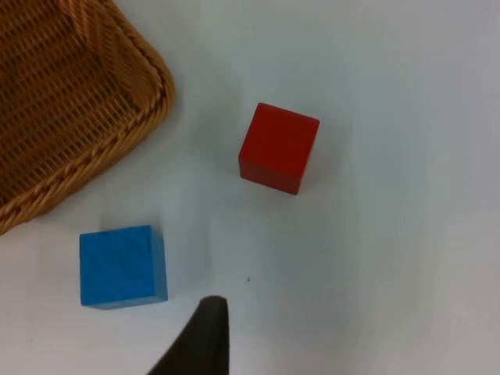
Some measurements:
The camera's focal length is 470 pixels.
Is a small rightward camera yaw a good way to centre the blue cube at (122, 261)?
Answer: no
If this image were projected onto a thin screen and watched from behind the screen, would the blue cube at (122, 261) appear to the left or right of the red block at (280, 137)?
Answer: right
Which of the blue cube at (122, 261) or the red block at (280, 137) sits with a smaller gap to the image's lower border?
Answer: the blue cube
